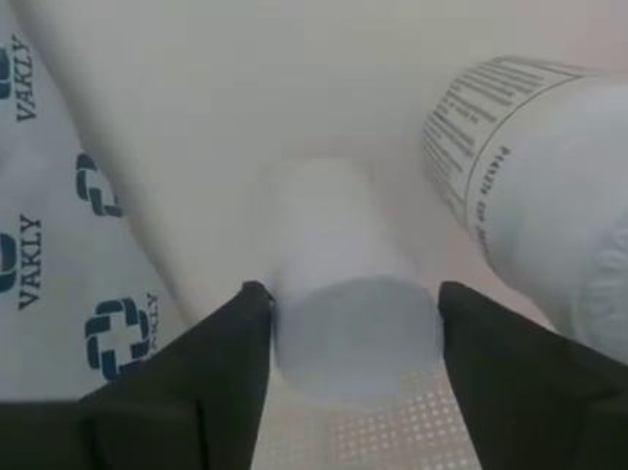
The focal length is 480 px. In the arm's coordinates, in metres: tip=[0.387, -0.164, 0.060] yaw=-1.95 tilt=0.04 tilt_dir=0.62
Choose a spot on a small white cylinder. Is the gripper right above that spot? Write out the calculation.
Small white cylinder: at (352, 301)
Spot straight below the gripper: (349, 316)
Error right in the image ~ 0.000 m
Error up in the image ~ 0.012 m
Image right, in the arm's axes = (cos(yaw), sin(yaw)) = (cos(-1.95), sin(-1.95)) = (-0.370, -0.929)
Image up, in the arm's axes = (-sin(yaw), cos(yaw)) = (0.929, -0.370)
Move = error right * image right + error up * image up = 0.000 * (-0.370, -0.929) + 0.012 * (0.929, -0.370) = (0.011, -0.004) m
New position = tip + move = (0.387, -0.164) + (0.011, -0.004) = (0.398, -0.168) m
Distance to move = sqrt(0.011**2 + (-0.004)**2) = 0.012 m
Lined up (within 0.02 m)? 0.012 < 0.02, so yes
